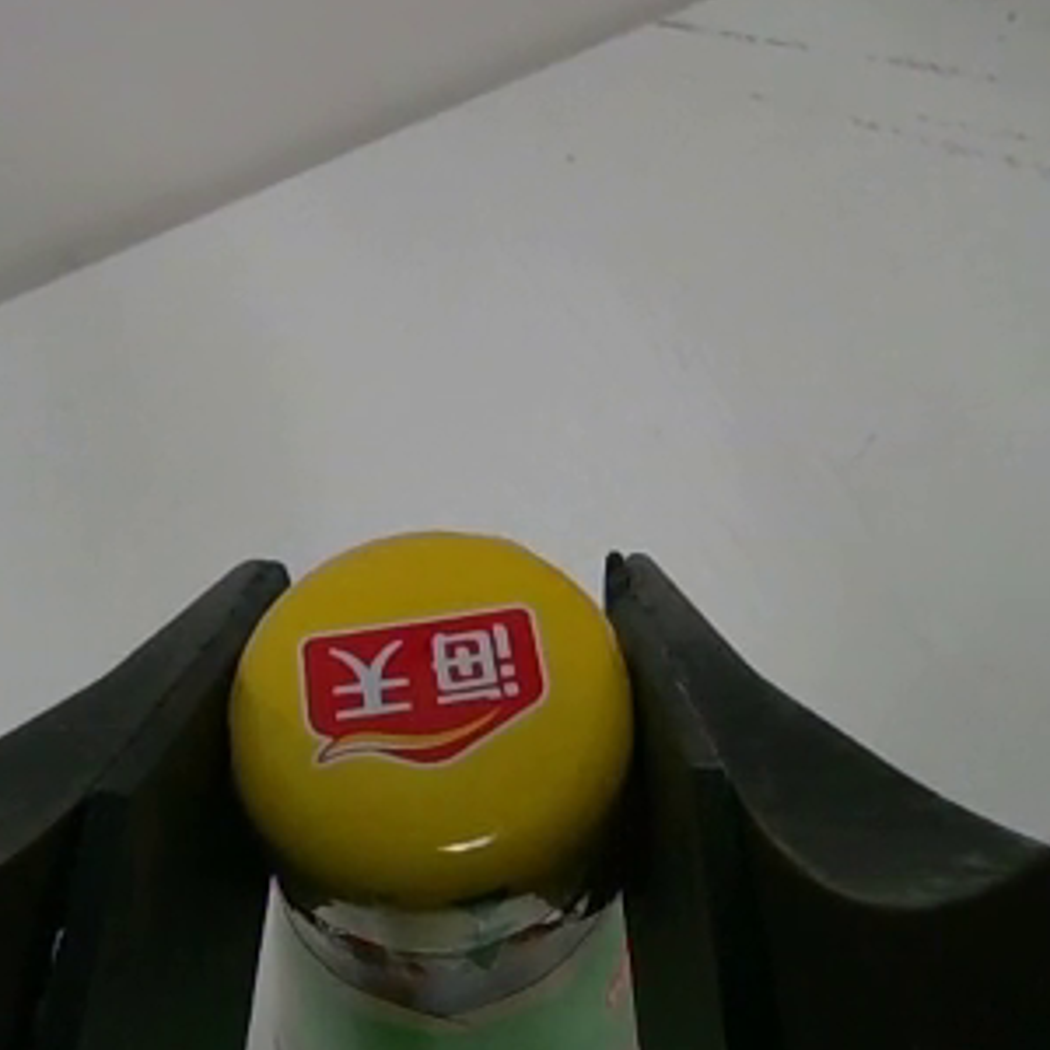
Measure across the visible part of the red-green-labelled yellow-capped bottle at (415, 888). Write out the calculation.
True span ≈ 2.6 cm
Endpoints: (286, 893), (611, 882)
Apparent span = √((611 - 286)² + (893 - 882)²) = 325 px
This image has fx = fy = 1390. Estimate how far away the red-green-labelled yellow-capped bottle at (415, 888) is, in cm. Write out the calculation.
Distance = focal length × true span / apparent span = 1390 × 2.6 / 325 = 11.1 cm
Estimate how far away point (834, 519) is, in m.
0.330
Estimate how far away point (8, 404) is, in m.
0.434
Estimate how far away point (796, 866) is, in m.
0.066
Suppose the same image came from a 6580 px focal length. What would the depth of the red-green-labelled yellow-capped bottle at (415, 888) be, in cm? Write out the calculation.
Distance = focal length × true span / apparent span = 6580 × 2.6 / 325 = 52.6 cm
